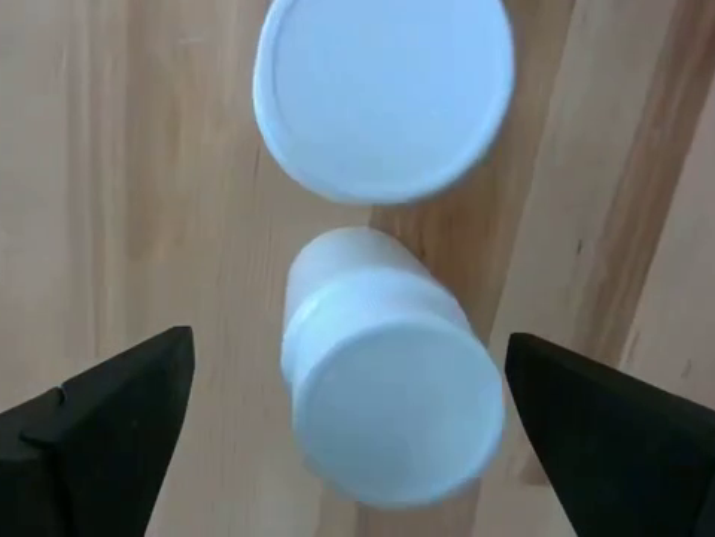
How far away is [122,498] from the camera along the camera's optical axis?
73 millimetres

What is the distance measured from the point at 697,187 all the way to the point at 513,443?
97 mm

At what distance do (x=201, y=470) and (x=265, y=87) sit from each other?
5.37 inches

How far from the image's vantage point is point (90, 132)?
0.127 m

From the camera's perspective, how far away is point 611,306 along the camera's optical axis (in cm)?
15.7

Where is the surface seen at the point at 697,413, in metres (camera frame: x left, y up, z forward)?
(-0.049, -0.021, 0.074)

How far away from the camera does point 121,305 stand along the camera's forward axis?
140 millimetres

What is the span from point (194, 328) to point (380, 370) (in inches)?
3.46

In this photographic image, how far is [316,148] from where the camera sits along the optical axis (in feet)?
0.219

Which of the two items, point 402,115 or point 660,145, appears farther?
point 660,145

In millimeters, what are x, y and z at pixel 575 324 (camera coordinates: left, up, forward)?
(-68, -18, 157)

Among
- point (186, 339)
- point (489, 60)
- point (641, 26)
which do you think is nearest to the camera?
point (489, 60)

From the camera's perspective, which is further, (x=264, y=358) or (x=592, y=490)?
(x=264, y=358)

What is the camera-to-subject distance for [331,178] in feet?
0.223

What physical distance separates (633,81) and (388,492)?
0.129m

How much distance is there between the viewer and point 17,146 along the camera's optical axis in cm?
12.6

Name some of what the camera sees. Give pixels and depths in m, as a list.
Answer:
- end bottle [393, 403]: 0.076 m

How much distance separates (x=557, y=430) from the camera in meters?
0.092
